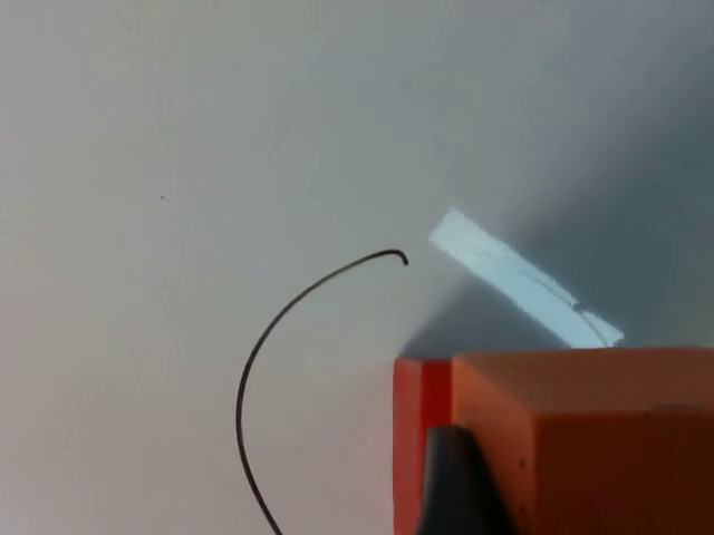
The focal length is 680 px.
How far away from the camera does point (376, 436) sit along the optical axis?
20.0 centimetres

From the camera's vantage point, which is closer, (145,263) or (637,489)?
(637,489)

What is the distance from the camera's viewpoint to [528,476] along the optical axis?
0.315ft

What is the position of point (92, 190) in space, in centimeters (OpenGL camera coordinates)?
(-7.9, 2.6, -20.3)

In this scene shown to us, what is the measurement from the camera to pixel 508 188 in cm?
20.9

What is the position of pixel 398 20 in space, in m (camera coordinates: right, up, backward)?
(0.012, 0.080, -0.212)

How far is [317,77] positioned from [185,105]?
0.040m

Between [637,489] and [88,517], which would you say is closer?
[637,489]

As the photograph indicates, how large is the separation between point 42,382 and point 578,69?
18.5 cm

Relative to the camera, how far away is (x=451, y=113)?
0.689 feet

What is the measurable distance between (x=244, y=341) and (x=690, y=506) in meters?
0.135

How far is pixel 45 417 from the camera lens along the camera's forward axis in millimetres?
197

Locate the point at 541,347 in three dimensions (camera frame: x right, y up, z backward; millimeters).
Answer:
(54, -20, -204)

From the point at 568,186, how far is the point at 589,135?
0.058 feet

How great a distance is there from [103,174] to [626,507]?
169mm

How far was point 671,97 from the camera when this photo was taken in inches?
8.45

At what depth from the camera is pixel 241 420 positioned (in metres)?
0.198

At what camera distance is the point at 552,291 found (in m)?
0.206

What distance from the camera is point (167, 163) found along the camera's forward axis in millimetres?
205

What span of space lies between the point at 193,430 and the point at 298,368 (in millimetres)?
35

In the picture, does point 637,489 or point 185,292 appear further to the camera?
point 185,292
